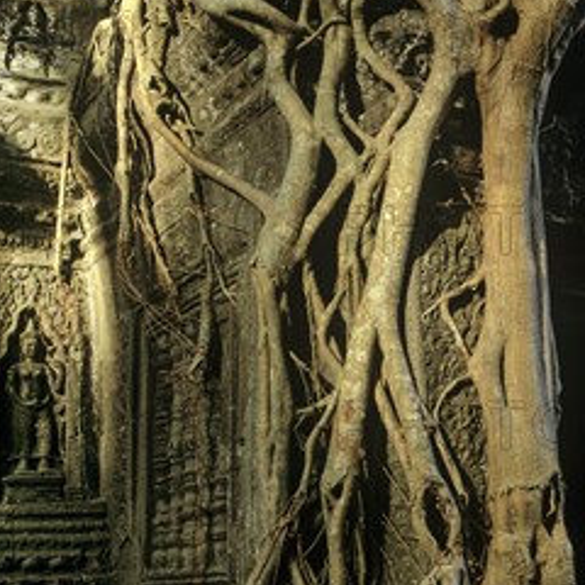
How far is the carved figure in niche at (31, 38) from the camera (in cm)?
576.2
